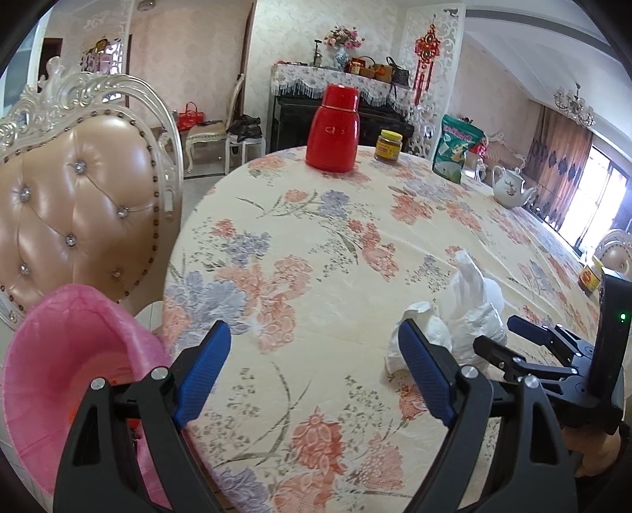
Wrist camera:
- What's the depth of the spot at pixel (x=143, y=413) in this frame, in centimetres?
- About 4.9 cm from the camera.
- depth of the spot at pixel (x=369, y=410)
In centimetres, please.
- Around 18.5 cm.
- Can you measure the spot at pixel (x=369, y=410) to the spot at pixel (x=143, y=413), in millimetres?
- It comes to 191 mm.
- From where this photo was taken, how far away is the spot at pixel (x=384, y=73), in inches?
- It's 78.6 in away.
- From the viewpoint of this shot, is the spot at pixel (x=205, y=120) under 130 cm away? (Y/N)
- N.
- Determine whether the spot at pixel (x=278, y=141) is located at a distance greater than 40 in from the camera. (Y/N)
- Y.
